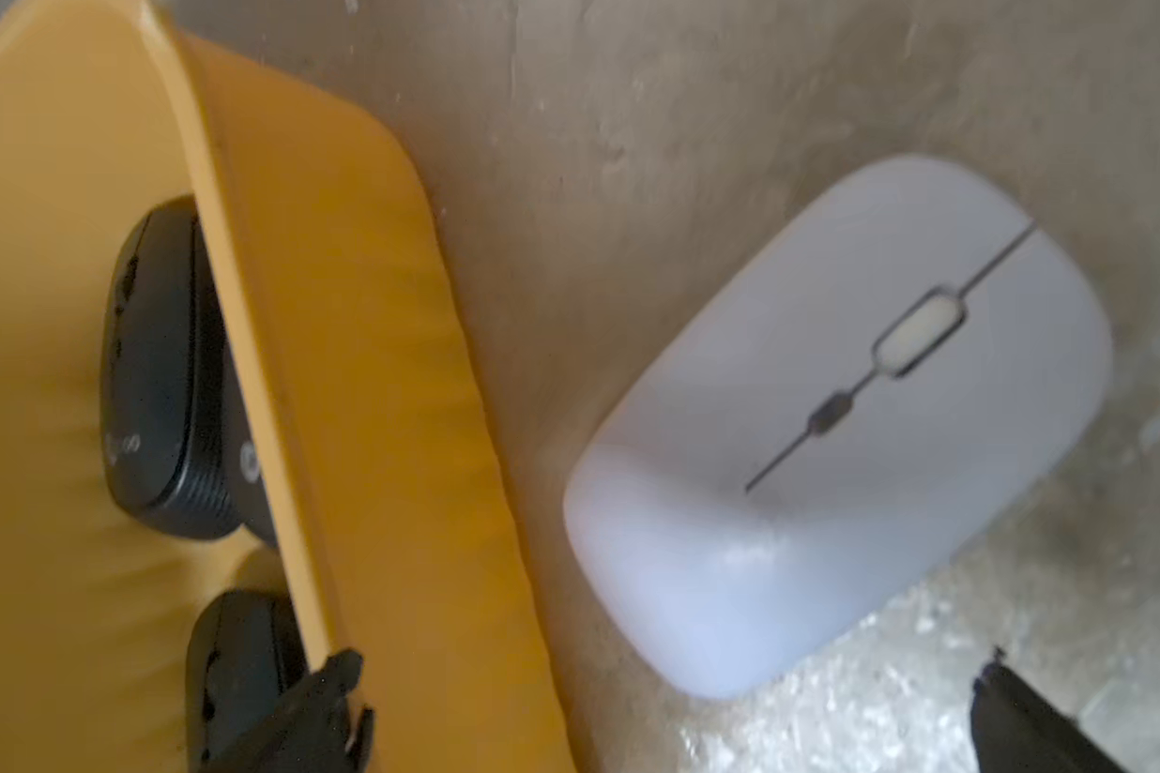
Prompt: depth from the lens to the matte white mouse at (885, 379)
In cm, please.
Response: ~10 cm

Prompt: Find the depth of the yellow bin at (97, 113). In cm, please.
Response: ~16 cm

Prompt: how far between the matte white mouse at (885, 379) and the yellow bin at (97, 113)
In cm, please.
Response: ~20 cm

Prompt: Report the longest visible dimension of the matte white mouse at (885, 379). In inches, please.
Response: ~4 in

